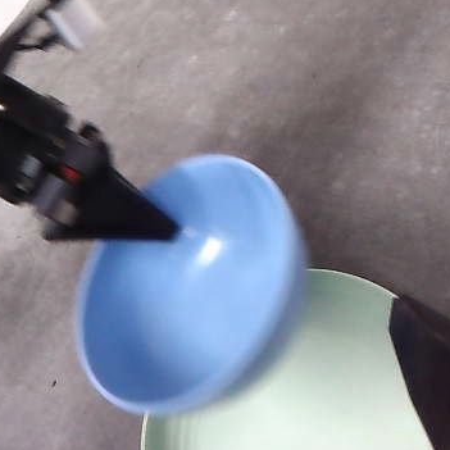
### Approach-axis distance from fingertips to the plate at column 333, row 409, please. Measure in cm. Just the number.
17.2

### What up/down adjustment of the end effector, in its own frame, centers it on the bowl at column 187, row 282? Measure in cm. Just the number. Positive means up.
-11.7

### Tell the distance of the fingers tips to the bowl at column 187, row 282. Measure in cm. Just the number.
23.5

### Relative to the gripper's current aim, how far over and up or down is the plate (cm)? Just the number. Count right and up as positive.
[+9.4, -18.7]

